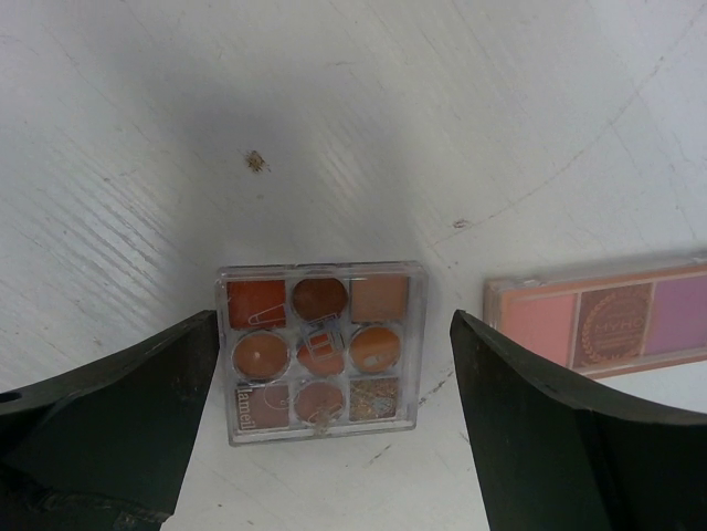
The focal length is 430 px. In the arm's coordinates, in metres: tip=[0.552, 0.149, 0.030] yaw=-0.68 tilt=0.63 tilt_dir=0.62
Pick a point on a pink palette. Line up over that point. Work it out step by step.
Pink palette: pixel (602, 323)
Going straight down, the gripper lands at: (334, 317)
Error right in the image ~ 0.106 m
Error up in the image ~ -0.008 m
Image right, in the arm's axes = (cos(yaw), sin(yaw)) = (cos(-0.68), sin(-0.68)) = (0.778, -0.629)
Image up, in the arm's axes = (-sin(yaw), cos(yaw)) = (0.629, 0.778)
Move = error right * image right + error up * image up = 0.106 * (0.778, -0.629) + (-0.008) * (0.629, 0.778) = (0.077, -0.073) m
Goal = tip + move = (0.552, 0.149) + (0.077, -0.073) = (0.629, 0.076) m
Length of the move = sqrt(0.077**2 + (-0.073)**2) = 0.106 m
Already lined up (within 0.02 m)? 0.106 >= 0.02, so no
